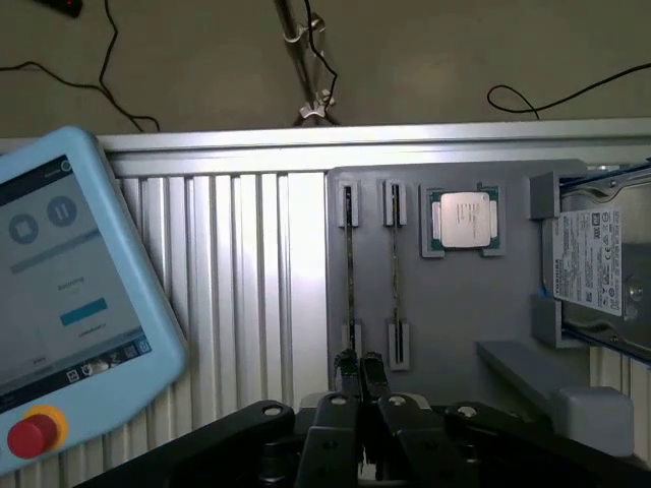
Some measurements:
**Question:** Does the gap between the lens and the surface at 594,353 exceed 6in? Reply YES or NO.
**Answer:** YES

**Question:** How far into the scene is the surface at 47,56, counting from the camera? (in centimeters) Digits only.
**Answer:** 120.1

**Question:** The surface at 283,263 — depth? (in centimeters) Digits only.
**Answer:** 33.4

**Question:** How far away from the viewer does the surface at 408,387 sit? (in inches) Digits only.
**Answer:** 12.5

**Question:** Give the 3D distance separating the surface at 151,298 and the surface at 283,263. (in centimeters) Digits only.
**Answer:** 10.5

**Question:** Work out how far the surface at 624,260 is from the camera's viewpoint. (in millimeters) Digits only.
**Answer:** 216

